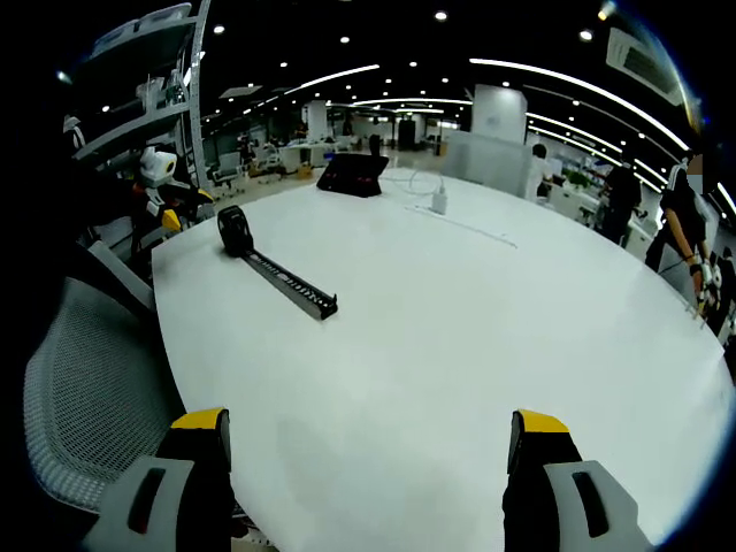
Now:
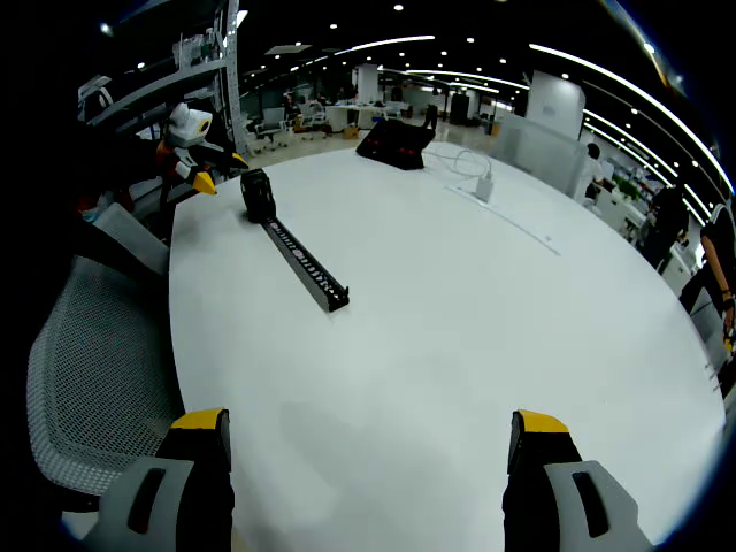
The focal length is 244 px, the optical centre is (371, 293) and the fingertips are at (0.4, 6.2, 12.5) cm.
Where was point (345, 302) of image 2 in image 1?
[335, 310]
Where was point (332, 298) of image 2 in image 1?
[323, 307]
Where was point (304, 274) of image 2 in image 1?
[291, 292]
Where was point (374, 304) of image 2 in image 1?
[360, 309]
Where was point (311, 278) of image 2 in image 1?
[299, 295]
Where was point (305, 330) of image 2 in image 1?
[298, 340]
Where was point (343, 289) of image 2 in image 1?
[331, 298]
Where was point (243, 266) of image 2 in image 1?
[230, 293]
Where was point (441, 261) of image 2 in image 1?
[412, 268]
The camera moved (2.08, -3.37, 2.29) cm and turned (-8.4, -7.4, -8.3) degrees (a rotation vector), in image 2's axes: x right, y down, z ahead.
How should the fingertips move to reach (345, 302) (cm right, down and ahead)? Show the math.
Same point in image 1: (335, 310)
Lens distortion: small
Corrected for the turn = (335, 310) rotated by (8.4, 7.4, 8.3) degrees = (367, 271)
Shift in y = 271 - 302 = -31 px
Pixels from centre = 271 - 293 = -22 px
Depth = (focal length * move down - pixels from centre * move ahead) / shift = (244 * (-3.37) - (-22) * 2.29) / (-31) = (-822.28 - (-50.38)) / (-31) = -771.9 / (-31) = 24.9 cm
Right of the camera = (x - centre x) * depth / focal length = (345 - 371) * 24.9 / 244 = -2.7 cm
Down from the camera = (y - centre y) * depth / focal length = (302 - 293) * 24.9 / 244 = 0.9 cm
From the fingertips = (right, down, depth) - fingertips = (-2.7, 0.9, 24.9) - (0.4, 6.2, 12.5) = (-3.1, -5.3, 12.4) cm
Would the fingertips close on that exact spot? no
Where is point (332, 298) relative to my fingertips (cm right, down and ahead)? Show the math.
Same point in image 1: (323, 307)
Lens distortion: small
Corrected for the turn = (323, 307) rotated by (8.4, 7.4, 8.3) degrees = (356, 267)
Shift in y = 267 - 298 = -31 px
Pixels from centre = 267 - 293 = -26 px
Depth = (focal length * move down - pixels from centre * move ahead) / shift = (244 * (-3.37) - (-26) * 2.29) / (-31) = (-822.28 - (-59.54)) / (-31) = -762.74 / (-31) = 24.6 cm
Right of the camera = (x - centre x) * depth / focal length = (332 - 371) * 24.6 / 244 = -3.9 cm
Down from the camera = (y - centre y) * depth / focal length = (298 - 293) * 24.6 / 244 = 0.5 cm
From the fingertips = (right, down, depth) - fingertips = (-3.9, 0.5, 24.6) - (0.4, 6.2, 12.5) = (-4.3, -5.7, 12.1) cm
Would the fingertips close on that exact spot? no
